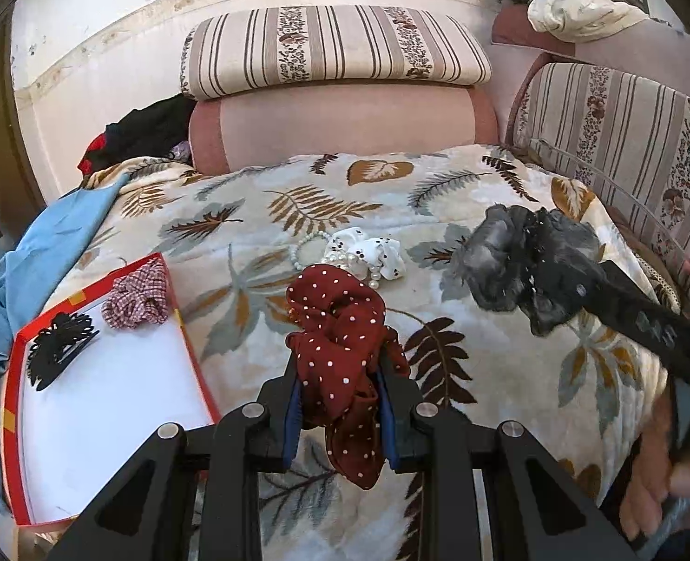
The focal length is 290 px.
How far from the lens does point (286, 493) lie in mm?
140

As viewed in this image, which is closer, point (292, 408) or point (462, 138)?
point (292, 408)

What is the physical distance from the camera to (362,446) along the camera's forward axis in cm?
9.1

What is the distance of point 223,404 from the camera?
0.186 m

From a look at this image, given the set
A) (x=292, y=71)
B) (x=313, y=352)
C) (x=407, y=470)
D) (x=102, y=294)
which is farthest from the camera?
(x=292, y=71)

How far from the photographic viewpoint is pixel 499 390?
0.187 meters

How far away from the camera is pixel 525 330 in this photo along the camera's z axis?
0.747 ft

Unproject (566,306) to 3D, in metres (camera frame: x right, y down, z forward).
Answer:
(0.127, 0.015, 0.128)

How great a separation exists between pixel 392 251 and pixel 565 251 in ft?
0.524

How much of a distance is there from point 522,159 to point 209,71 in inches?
29.74

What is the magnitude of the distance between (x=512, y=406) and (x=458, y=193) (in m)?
0.351

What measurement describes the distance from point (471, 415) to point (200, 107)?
0.775m

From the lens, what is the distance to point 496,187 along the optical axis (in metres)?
0.446

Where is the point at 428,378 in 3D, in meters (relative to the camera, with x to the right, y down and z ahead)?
(0.064, 0.074, 0.203)

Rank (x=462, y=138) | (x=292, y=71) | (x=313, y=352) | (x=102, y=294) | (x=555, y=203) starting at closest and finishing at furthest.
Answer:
(x=313, y=352) → (x=102, y=294) → (x=555, y=203) → (x=292, y=71) → (x=462, y=138)

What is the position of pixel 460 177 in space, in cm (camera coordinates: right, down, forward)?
(21.3, -18.9, 47.2)

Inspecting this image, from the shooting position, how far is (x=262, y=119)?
54.7 cm

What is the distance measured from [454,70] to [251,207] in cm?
54.8

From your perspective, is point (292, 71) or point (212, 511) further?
point (292, 71)

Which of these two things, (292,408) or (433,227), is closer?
(292,408)

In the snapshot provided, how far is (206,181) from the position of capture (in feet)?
1.694

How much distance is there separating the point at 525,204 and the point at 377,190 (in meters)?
0.259

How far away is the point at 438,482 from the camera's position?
50 mm
